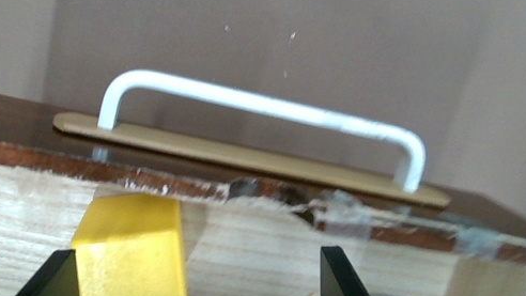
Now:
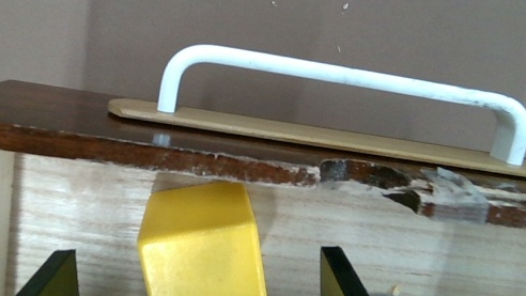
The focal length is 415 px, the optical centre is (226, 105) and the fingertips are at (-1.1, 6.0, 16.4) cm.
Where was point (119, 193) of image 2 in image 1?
[63, 198]
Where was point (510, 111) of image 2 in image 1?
[406, 144]
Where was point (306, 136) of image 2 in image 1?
[228, 156]
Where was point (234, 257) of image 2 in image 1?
[156, 260]
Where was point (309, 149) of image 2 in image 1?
[227, 168]
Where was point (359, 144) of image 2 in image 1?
[275, 166]
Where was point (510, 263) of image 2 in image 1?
[415, 276]
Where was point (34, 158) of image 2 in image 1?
out of view
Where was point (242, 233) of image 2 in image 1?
[165, 239]
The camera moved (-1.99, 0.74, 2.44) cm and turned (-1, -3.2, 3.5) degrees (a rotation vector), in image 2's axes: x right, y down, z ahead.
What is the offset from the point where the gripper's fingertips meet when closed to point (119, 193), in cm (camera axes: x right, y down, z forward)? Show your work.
Same point in image 1: (63, 198)
Lens distortion: small
With the camera's turn undone = (63, 198) rotated by (1, 3.2, -3.5) degrees = (95, 198)
Parallax in x = 95 - 119 = -24 px
Pixels from centre = 95 - 226 = -131 px
Depth = (focal length × move right - pixels from centre × move ahead) / parallax = (415 × (-1.99) - (-131) × 2.44) / (-24) = (-825.85 - (-319.64)) / (-24) = -506.21 / (-24) = 21.1 cm
Right of the camera = (x - centre x) × depth / focal length = (119 - 226) × 21.1 / 415 = -5.4 cm
Down from the camera = (y - centre y) × depth / focal length = (193 - 105) × 21.1 / 415 = 4.5 cm
From the fingertips = (right, down, depth) - fingertips = (-5.4, 4.5, 21.1) - (-1.1, 6.0, 16.4) = (-4.3, -1.5, 4.7) cm
Between the fingers? no
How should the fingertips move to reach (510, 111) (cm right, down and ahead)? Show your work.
Same point in image 1: (406, 144)
Lens distortion: small
With the camera's turn undone = (406, 144) rotated by (1, 3.2, -3.5) degrees = (436, 126)
Parallax in x = 436 - 510 = -74 px
Pixels from centre = 436 - 226 = 210 px
Depth = (focal length × move right - pixels from centre × move ahead) / parallax = (415 × (-1.99) - 210 × 2.44) / (-74) = (-825.85 - 512.4) / (-74) = -1338.25 / (-74) = 18.1 cm
Right of the camera ≈ 12.6 cm
Down from the camera ≈ 0.3 cm
From the fingertips = (right, down, depth) - fingertips = (12.6, 0.3, 18.1) - (-1.1, 6.0, 16.4) = (13.7, -5.7, 1.7) cm
Between the fingers? no
